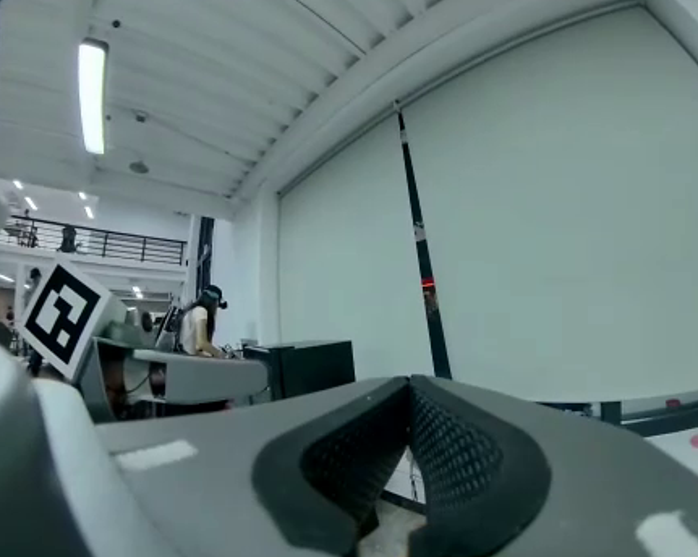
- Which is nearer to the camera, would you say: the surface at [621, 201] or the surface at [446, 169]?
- The surface at [621, 201].
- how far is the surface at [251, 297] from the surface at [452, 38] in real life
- Approx. 269.0 centimetres.
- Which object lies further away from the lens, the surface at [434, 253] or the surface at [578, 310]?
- The surface at [434, 253].
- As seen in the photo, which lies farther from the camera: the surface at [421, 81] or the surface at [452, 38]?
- The surface at [421, 81].
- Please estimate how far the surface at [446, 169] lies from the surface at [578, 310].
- Approx. 96.1 centimetres.
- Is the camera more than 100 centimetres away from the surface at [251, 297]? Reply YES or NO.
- YES.
